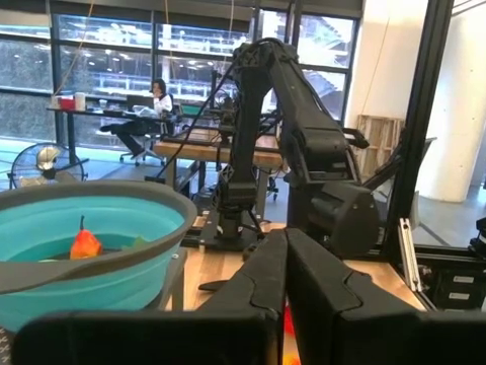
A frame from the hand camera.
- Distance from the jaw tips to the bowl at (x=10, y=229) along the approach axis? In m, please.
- 0.175 m.
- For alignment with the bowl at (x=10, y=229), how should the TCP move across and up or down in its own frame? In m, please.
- Left: 0.244 m; down: 0.087 m.
